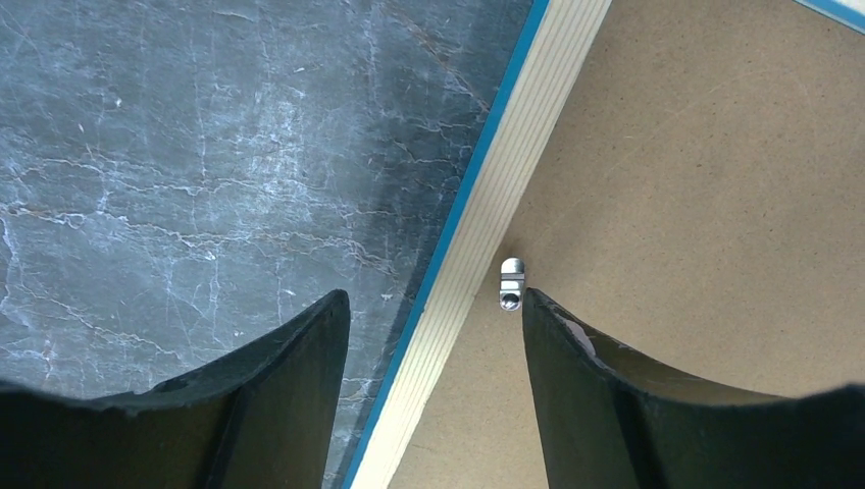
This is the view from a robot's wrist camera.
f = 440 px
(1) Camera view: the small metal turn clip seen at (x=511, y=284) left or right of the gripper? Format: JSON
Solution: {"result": "right"}
